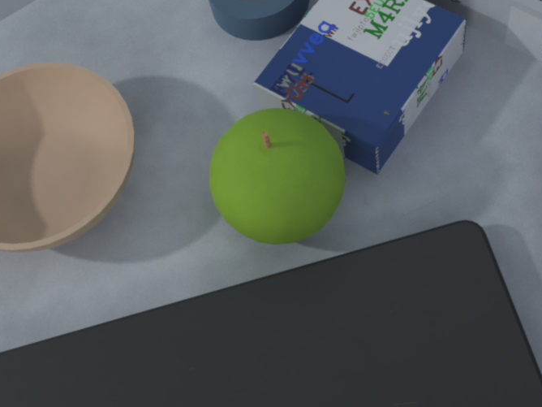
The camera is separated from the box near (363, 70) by 408 mm.
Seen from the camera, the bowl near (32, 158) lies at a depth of 442 mm.
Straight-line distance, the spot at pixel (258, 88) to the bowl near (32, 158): 124 mm.
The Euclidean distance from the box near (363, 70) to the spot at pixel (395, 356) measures 136 mm.
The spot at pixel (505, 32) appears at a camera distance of 429 mm.
